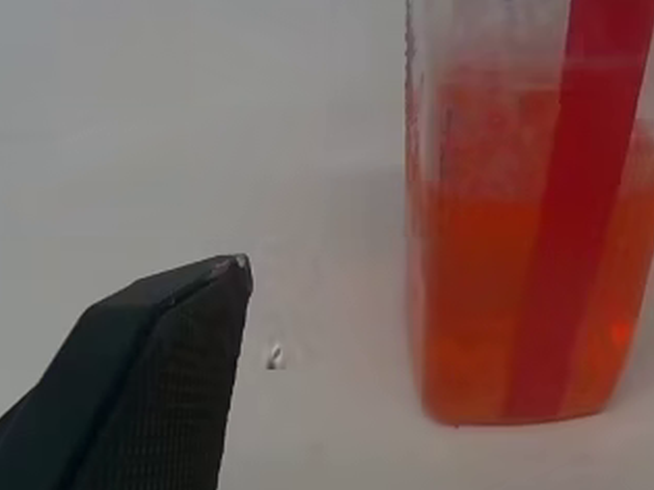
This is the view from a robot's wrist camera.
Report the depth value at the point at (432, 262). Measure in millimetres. 137
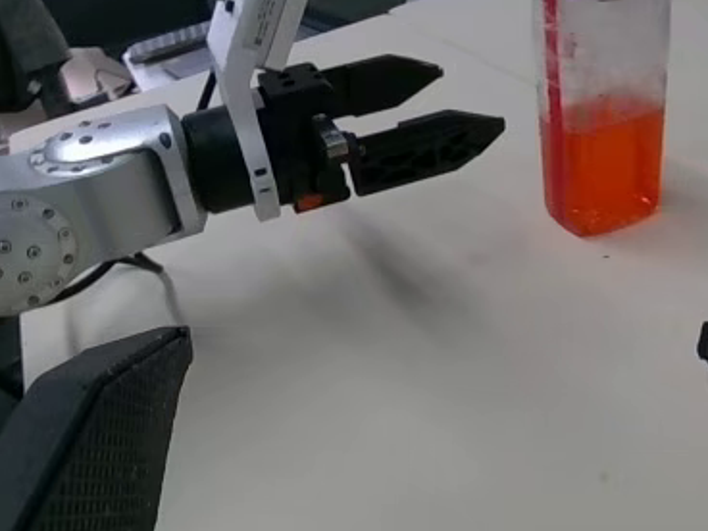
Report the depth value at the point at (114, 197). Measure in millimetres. 321
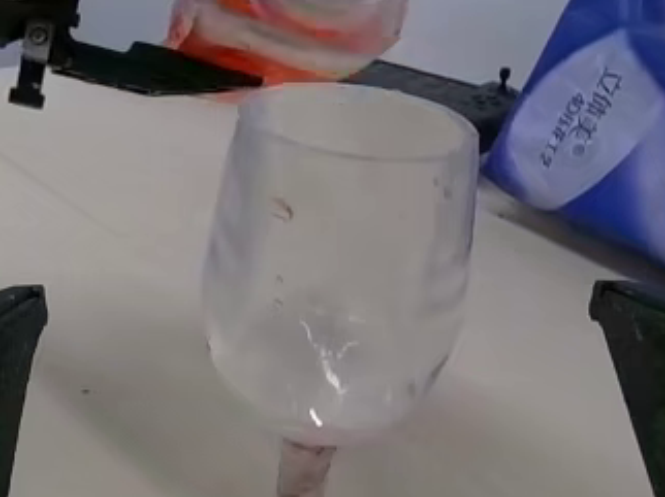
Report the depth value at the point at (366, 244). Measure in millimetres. 199
